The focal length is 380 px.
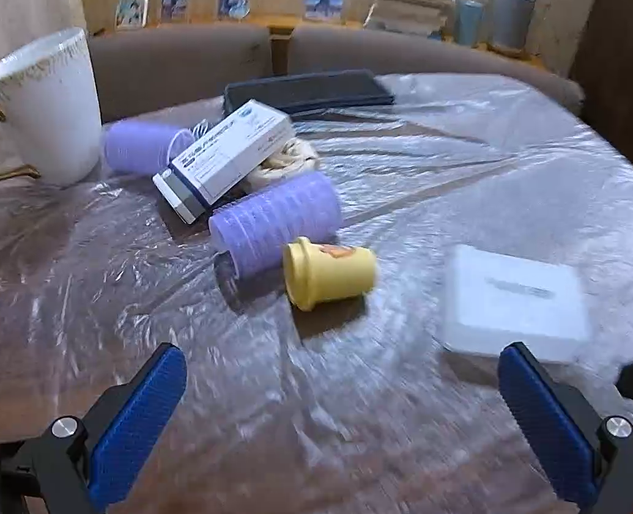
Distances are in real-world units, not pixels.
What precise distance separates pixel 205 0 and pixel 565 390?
5.040 ft

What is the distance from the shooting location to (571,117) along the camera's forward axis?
0.380 meters

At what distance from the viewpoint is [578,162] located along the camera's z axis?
0.310 meters

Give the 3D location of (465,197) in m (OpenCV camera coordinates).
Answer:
(0.110, -0.044, 0.265)

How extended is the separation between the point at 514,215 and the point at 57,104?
1.142ft

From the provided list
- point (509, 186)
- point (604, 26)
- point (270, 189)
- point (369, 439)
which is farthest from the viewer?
point (604, 26)

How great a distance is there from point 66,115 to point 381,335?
267mm

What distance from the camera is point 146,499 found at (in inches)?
5.29

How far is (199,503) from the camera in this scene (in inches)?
5.37

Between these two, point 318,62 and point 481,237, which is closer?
point 481,237

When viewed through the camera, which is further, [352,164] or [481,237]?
[352,164]

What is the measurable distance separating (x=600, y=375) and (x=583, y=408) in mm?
149

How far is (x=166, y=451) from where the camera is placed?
0.496ft

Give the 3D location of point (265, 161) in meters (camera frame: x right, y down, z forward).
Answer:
(-0.035, -0.064, 0.248)

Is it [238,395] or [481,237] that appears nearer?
[238,395]

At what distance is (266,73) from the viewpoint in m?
1.092

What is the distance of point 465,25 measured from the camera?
3.291 ft

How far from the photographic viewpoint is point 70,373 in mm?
171

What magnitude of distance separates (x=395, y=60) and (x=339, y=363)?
1.012 meters

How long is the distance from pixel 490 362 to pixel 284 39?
1.154 meters

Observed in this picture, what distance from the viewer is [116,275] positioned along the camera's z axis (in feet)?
0.700

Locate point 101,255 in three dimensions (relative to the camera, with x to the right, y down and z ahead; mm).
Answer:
(-143, 0, 223)

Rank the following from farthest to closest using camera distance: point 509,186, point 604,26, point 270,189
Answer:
1. point 604,26
2. point 509,186
3. point 270,189
